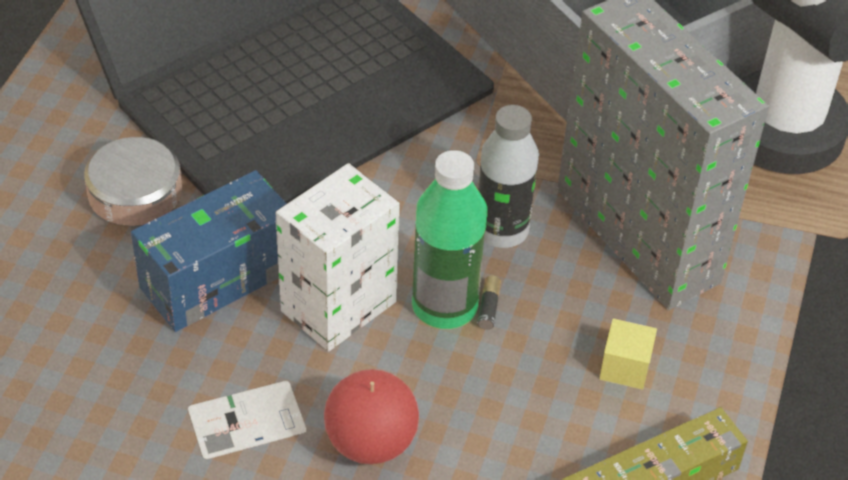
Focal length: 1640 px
what is distance of the can at pixel (133, 181) to the camera
Measure in metres. Format: JSON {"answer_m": 1.46}
Not the pixel distance, the real one: how far is point (122, 49) from the can at pixel (133, 181)? Measure in metres. Format: JSON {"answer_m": 0.16}
Please give distance of the card at pixel (246, 419) from point (305, 134). Measure in metres. Format: JSON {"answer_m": 0.32}
What's the distance to point (305, 134) from the camera position? Measure in metres. Format: JSON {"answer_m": 1.54}
How far from the camera would you say the box at pixel (209, 251) is? Measure in metres. Format: JSON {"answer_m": 1.36}
How much larger is the depth of point (122, 49) than that of the bottle at pixel (449, 245)? Measure in metres. Format: JSON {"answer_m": 0.23}
what is distance of the card at pixel (246, 419) to the camera
Measure in metres. Format: JSON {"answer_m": 1.34}
How far does point (340, 97) lie from the point of view of this shot? Measure in metres. Format: JSON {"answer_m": 1.58}
